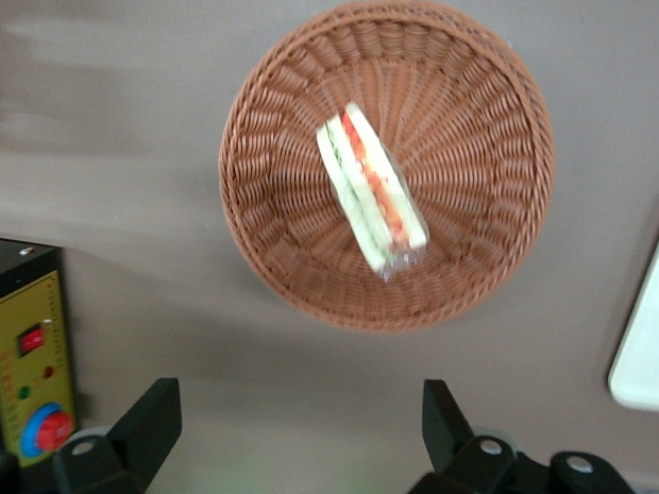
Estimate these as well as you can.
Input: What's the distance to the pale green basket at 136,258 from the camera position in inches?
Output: This image doesn't seem to have a pale green basket in it.
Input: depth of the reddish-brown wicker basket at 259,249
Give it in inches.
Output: about 15.9 inches
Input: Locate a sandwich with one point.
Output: 372,196
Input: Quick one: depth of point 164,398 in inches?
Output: about 5.3 inches
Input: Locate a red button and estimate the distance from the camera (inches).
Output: 48,372, 18.4 inches
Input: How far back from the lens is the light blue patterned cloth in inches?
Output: I can't spot any light blue patterned cloth.
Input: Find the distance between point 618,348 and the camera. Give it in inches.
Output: about 17.9 inches
